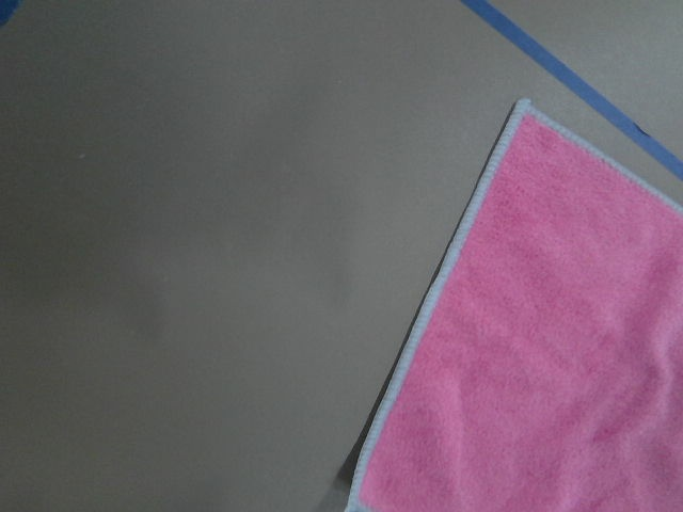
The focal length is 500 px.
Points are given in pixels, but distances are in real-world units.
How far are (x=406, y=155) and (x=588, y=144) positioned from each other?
114mm

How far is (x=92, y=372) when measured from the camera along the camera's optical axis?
9.05 inches

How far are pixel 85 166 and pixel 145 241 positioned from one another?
0.044m

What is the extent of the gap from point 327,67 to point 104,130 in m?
0.114

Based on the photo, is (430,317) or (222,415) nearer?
(222,415)

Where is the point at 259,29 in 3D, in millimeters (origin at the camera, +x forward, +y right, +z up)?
(249, -41, 115)

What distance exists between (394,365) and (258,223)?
10.3cm

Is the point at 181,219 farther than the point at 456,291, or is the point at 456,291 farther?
the point at 456,291

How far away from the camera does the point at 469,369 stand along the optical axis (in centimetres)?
26.9

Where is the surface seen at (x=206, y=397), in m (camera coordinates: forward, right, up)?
(0.241, -0.066, -0.068)

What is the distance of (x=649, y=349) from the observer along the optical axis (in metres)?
0.293

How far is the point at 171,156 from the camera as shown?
0.239 metres

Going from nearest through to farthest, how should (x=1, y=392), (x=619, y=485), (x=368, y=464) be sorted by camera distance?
1. (x=1, y=392)
2. (x=368, y=464)
3. (x=619, y=485)

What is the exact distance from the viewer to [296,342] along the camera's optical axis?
0.251 meters

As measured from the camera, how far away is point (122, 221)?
0.234m

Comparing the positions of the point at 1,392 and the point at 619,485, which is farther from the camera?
the point at 619,485

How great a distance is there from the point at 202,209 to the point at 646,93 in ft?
0.889

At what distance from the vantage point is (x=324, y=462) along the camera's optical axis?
0.830 ft

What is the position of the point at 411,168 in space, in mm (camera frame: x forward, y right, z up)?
(266, 38, 48)

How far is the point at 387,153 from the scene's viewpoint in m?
0.263

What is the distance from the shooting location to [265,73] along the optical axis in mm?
249

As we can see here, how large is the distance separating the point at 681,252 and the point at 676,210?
2.6 cm

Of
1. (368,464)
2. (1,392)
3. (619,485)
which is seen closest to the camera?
(1,392)
